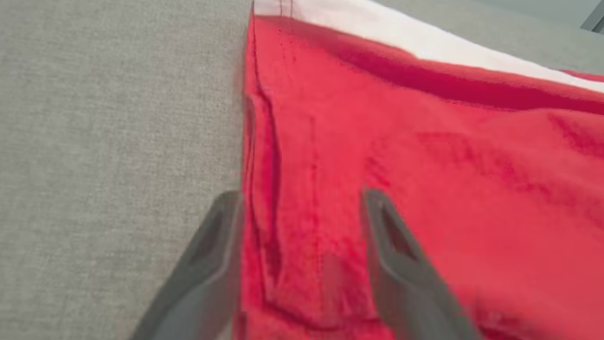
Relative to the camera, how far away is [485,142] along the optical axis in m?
0.159

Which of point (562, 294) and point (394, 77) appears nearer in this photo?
point (562, 294)

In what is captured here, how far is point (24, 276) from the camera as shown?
11.1 centimetres

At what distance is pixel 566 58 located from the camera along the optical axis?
0.930ft

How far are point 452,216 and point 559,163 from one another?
5.8 cm

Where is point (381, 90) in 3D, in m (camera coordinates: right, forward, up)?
(0.034, 0.179, 0.034)

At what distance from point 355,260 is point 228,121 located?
0.071 meters

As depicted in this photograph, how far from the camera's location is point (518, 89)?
7.06 inches

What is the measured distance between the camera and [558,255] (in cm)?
13.7

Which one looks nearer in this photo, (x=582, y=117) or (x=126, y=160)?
(x=126, y=160)

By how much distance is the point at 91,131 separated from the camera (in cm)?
14.3

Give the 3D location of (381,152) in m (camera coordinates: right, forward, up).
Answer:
(0.029, 0.154, 0.006)

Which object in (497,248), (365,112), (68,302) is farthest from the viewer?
(365,112)

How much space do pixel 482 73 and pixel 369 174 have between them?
0.248 feet

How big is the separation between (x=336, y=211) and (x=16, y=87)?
0.119 meters

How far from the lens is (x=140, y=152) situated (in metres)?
0.142

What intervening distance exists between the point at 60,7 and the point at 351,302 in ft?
0.570

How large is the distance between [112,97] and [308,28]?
0.268ft

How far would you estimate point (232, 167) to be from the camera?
14.6cm

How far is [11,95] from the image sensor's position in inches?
5.71

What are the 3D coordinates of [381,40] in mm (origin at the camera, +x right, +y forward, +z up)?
(33, 178, 55)

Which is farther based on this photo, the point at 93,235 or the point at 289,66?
the point at 289,66

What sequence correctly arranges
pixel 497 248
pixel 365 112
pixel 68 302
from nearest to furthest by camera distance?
pixel 68 302, pixel 497 248, pixel 365 112
